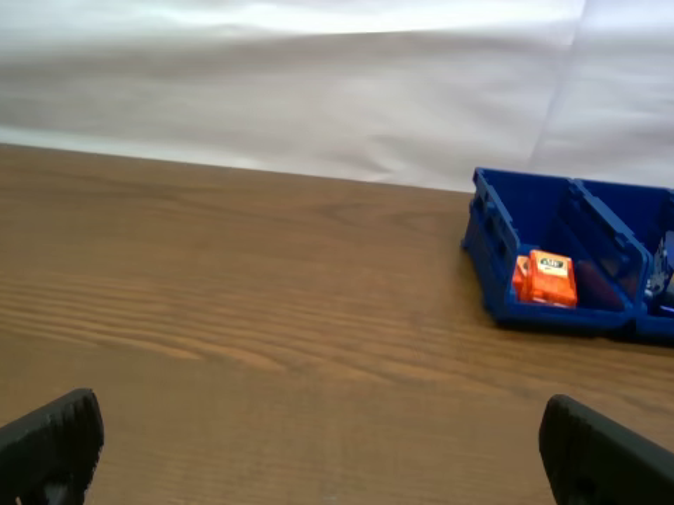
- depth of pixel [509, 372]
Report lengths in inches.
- 13.5 inches.
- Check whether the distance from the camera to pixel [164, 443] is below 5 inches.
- No.
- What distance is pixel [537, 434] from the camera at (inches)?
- 11.8 inches.
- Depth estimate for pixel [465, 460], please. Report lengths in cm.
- 27.7 centimetres.
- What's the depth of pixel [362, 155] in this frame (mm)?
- 587 millimetres.
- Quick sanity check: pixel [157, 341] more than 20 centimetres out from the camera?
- Yes.
